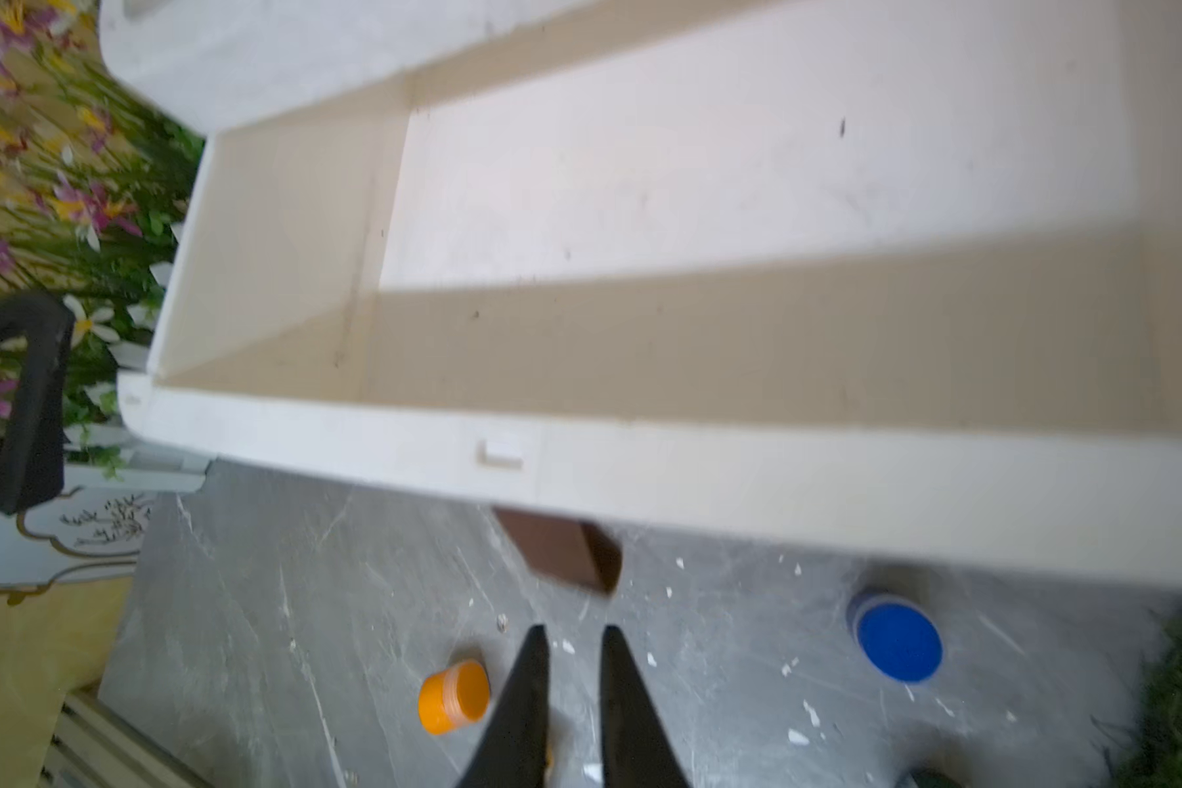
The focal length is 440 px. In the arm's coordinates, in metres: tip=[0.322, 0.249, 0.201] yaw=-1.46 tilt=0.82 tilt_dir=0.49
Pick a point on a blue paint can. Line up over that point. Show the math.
Blue paint can: at (895, 630)
Spot straight below the gripper: (682, 577)
Error right in the picture ≈ 0.098 m
Error up in the picture ≈ -0.016 m
Picture right, in the arm's axes = (cos(yaw), sin(yaw)) = (cos(-1.46), sin(-1.46)) = (0.111, -0.994)
Picture up, in the arm's axes = (-sin(yaw), cos(yaw)) = (0.994, 0.111)
Move = error right * picture right + error up * picture up = 0.098 * (0.111, -0.994) + (-0.016) * (0.994, 0.111) = (-0.005, -0.099) m
New position = tip + move = (0.322, 0.249) + (-0.005, -0.099) = (0.317, 0.150) m
Length of the move = sqrt((-0.005)^2 + (-0.099)^2) = 0.099 m
Lined up before the move (within 0.02 m)? 0.099 >= 0.02, so no
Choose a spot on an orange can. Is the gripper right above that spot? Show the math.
Orange can: at (453, 704)
Spot straight below the gripper: (682, 577)
Error right in the picture ≈ -0.140 m
Error up in the picture ≈ -0.073 m
Picture right, in the arm's axes = (cos(yaw), sin(yaw)) = (cos(-1.46), sin(-1.46)) = (0.111, -0.994)
Picture up, in the arm's axes = (-sin(yaw), cos(yaw)) = (0.994, 0.111)
Move = error right * picture right + error up * picture up = -0.140 * (0.111, -0.994) + (-0.073) * (0.994, 0.111) = (-0.088, 0.131) m
New position = tip + move = (0.322, 0.249) + (-0.088, 0.131) = (0.234, 0.380) m
Length of the move = sqrt((-0.088)^2 + 0.131^2) = 0.158 m
Lined up (within 0.02 m)? 0.158 >= 0.02, so no
